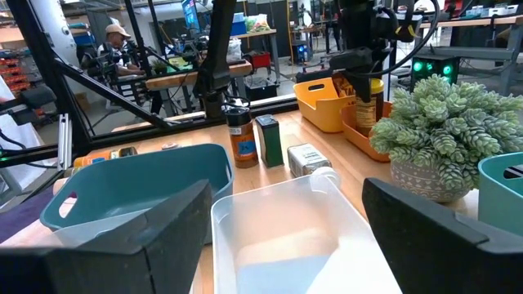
If the aim is to nudge the spice jar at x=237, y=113 so it ends up further from the spiky green plant, should the gripper contact the spice jar on its left or right side from the camera's perspective?
right
Which way does the spice jar slide in the picture if it's pulled away from the spiky green plant, right or left?
left
If the spice jar gets picked up only if it is not farther from the camera than the spiky green plant, does the spice jar get picked up?
no
If a cord tied at the lens exactly reached the spiky green plant, would it be too short for the spice jar?
yes
